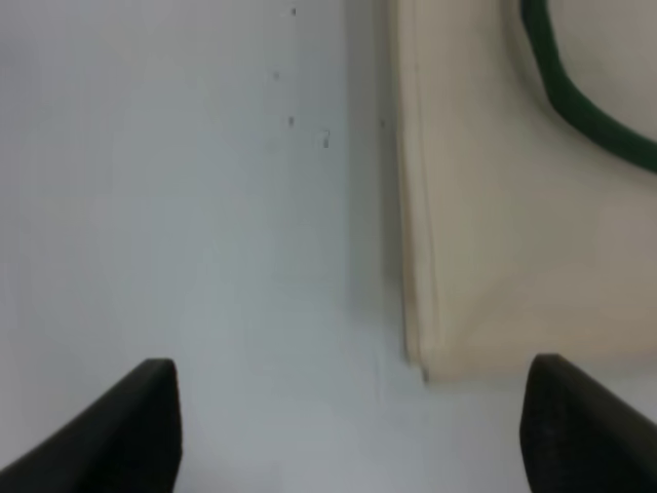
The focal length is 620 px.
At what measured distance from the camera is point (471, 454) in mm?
372

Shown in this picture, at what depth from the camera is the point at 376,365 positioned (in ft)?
1.216

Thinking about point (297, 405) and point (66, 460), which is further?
point (297, 405)

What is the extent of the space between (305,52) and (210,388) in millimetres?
203

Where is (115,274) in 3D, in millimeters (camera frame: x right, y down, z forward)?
(-127, 14, 363)

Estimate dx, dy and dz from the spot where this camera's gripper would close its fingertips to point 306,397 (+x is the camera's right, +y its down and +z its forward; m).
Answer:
(-0.019, 0.057, 0.245)

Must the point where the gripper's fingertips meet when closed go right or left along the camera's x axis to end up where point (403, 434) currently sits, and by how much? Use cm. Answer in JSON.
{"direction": "right", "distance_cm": 3.8}

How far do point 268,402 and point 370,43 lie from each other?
21.7 cm

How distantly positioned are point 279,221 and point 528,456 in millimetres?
262

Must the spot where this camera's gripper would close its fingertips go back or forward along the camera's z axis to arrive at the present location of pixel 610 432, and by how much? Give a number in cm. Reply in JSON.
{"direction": "back", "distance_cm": 3.2}

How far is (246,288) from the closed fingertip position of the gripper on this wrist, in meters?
0.249

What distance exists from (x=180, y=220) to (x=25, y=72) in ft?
0.403

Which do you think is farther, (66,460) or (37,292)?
(37,292)

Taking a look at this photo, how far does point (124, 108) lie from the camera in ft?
1.196

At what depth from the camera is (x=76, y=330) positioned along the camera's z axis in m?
0.363

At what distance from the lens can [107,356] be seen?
14.33 inches

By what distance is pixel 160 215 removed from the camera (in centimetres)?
36.5

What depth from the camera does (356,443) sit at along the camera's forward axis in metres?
0.369

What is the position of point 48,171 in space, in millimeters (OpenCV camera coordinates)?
(-164, -46, 363)

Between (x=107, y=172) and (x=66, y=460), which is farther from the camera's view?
(x=107, y=172)

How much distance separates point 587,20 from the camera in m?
0.362

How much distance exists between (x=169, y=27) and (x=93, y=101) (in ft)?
0.202

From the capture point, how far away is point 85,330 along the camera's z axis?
36.3 centimetres

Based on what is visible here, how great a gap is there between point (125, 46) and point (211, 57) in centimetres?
5.0

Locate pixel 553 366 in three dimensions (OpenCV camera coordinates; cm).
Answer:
(4.0, 2.1, 11.4)
